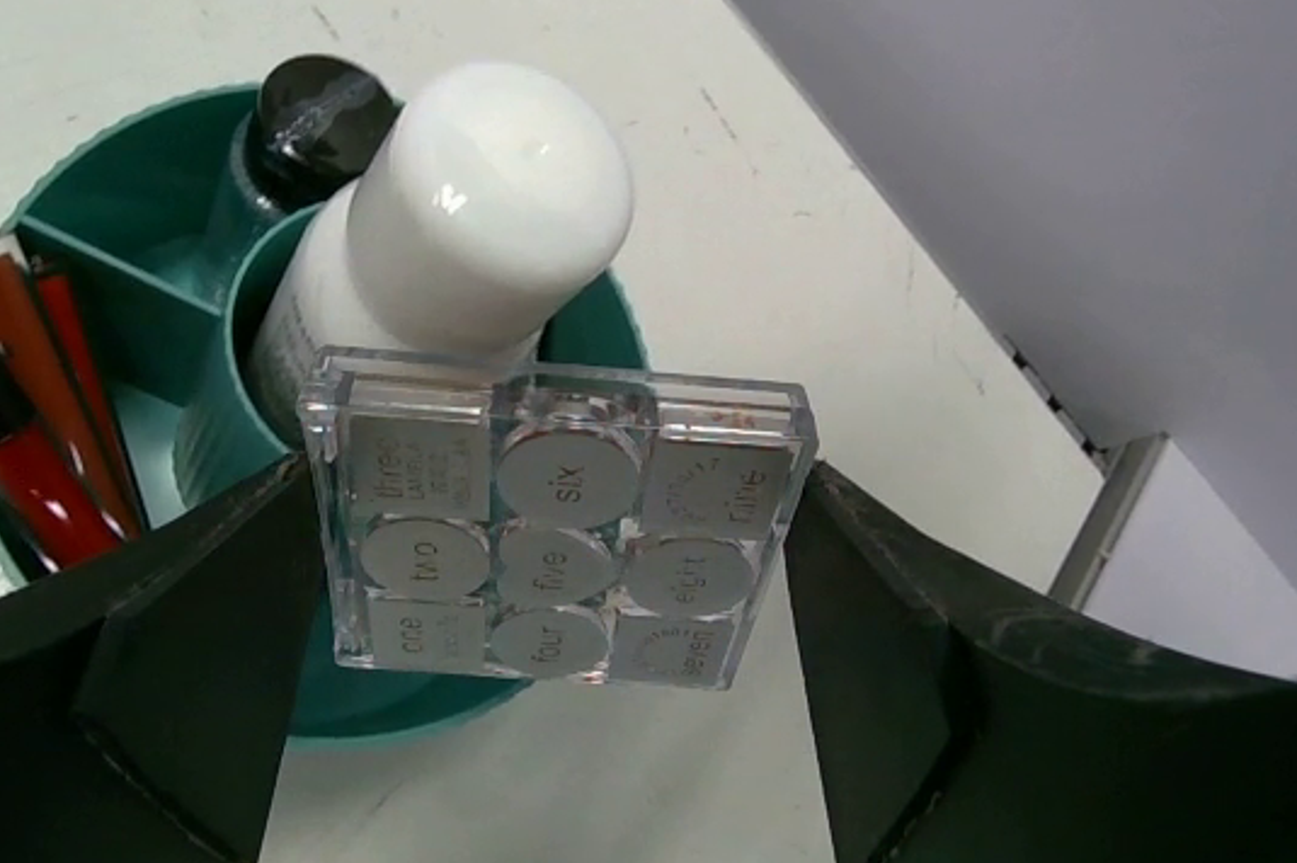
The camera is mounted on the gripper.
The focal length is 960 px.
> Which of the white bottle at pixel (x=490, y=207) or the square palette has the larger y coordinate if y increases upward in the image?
the white bottle
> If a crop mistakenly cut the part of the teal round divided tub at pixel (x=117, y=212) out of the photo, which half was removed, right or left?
left
